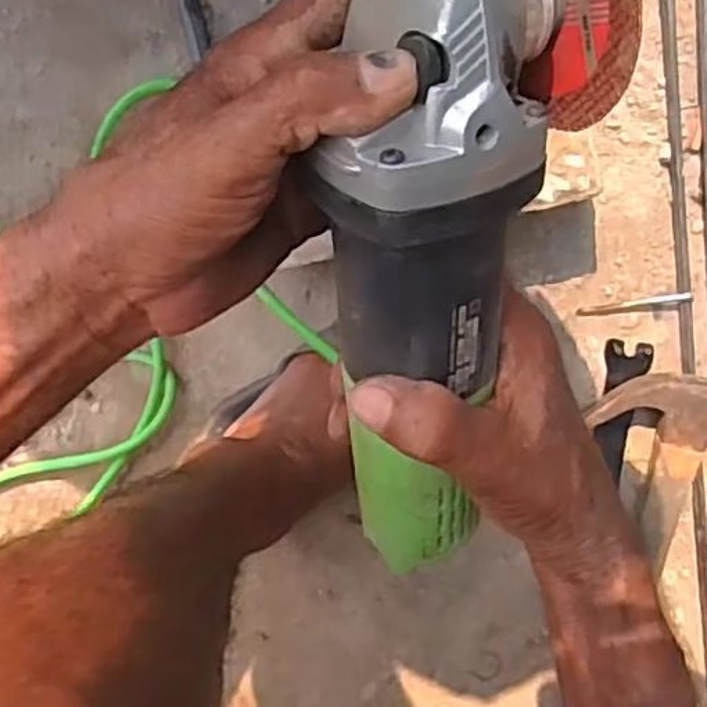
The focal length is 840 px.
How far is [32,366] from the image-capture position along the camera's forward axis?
28.0 cm

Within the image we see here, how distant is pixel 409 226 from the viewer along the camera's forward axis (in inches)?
9.75

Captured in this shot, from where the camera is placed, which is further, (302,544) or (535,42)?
(302,544)

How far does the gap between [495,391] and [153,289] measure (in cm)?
13.4

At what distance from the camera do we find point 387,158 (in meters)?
0.23

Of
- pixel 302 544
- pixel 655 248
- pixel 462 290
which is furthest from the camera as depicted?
pixel 302 544

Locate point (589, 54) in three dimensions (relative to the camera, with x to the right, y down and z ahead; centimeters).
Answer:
(7.6, -9.6, 25.2)

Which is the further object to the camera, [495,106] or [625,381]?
[625,381]

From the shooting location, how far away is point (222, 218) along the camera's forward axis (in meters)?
0.25

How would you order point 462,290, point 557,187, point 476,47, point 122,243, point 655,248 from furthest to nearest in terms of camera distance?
point 655,248
point 557,187
point 462,290
point 122,243
point 476,47

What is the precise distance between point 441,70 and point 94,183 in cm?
10.7

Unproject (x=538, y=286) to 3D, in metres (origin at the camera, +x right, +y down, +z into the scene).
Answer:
(0.123, -0.045, 0.541)

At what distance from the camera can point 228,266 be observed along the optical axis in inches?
11.47

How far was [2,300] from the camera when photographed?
0.879 ft

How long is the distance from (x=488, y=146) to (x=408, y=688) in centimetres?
49.4

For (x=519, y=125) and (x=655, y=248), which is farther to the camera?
(x=655, y=248)

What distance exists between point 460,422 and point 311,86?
133mm

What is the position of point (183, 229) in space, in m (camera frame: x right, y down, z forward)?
(-0.047, -0.036, 0.246)

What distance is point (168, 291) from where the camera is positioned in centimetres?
27.8

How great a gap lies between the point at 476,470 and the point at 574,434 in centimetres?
4.8

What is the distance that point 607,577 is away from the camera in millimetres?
335

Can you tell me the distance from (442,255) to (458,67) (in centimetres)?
6.3

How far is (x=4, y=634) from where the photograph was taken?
22.3 cm
